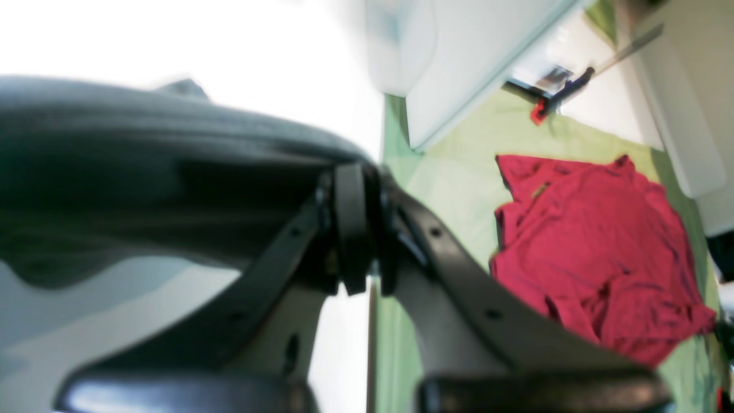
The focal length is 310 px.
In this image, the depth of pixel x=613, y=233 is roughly six hundred sixteen millimetres.
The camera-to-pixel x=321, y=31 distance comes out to four hundred ninety-four millimetres.
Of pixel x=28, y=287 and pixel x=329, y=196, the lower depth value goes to pixel x=329, y=196.
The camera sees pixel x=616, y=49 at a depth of nine hundred fifty-two millimetres.
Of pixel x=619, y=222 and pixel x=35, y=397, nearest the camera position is pixel x=35, y=397.
